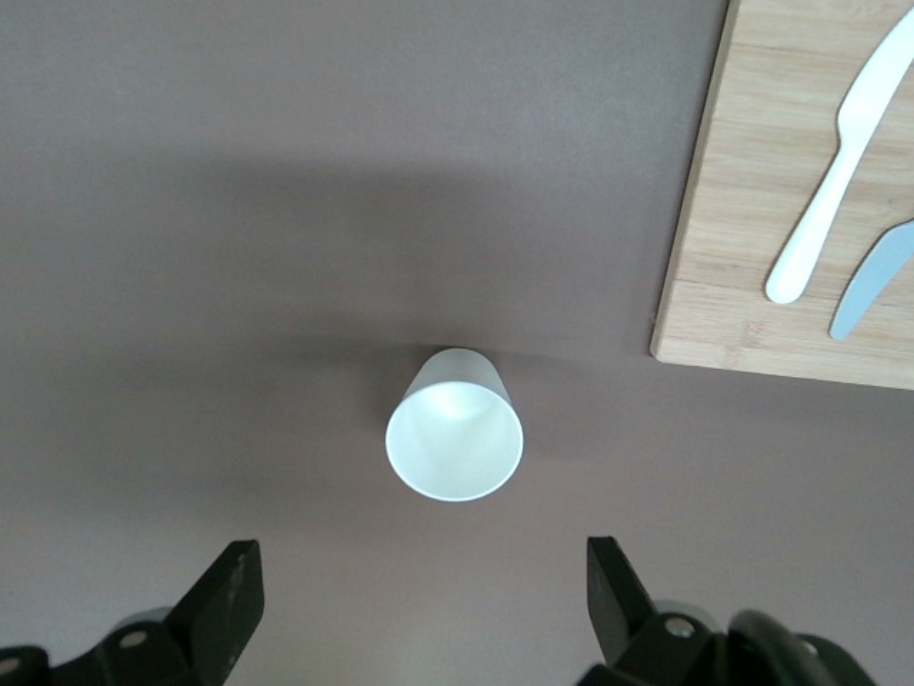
Is the wooden cutting board at 791,57 on the left or right of the gripper as seen in the photo?
[A] left [B] right
-> B
What advance is still needed to bring the fingertips level with the white cup at 454,435?
[A] 9.6 centimetres [B] 20.8 centimetres [C] 45.0 centimetres
-> B
fingertips to the wooden cutting board at 791,57, forward component along the approach axis only?
[A] 9.5 centimetres [B] 5.7 centimetres [C] 15.7 centimetres [D] 26.0 centimetres
-> C
Please tell me how far I should go up or down in the end effector's frame to center on the wooden cutting board at 791,57.
[A] 20.0 centimetres up [B] 20.0 centimetres down
-> A
